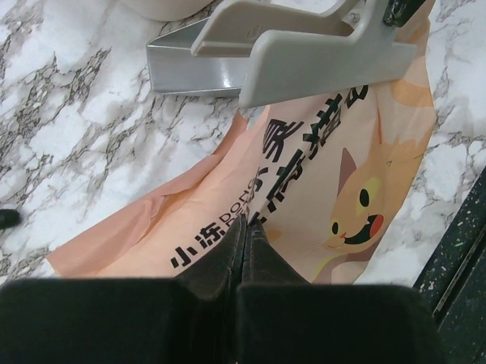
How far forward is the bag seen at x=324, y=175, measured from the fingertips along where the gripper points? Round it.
3 cm.
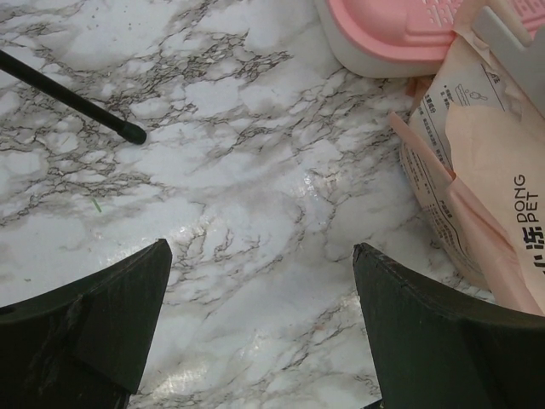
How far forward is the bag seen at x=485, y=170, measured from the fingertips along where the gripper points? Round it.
8 cm.
